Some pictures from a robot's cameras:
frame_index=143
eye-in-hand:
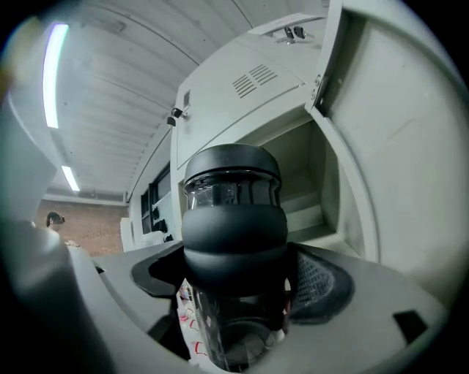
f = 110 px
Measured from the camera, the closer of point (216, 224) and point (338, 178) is point (216, 224).
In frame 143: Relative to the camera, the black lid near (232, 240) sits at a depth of 0.072 metres.
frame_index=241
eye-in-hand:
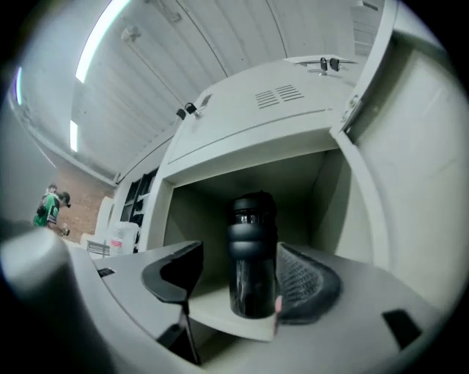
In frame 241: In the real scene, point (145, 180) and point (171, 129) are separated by 1.739 metres, point to point.
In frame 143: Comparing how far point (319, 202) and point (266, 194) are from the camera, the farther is point (319, 202).
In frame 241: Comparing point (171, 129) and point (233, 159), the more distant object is point (171, 129).
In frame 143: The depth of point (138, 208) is 2.929 metres.
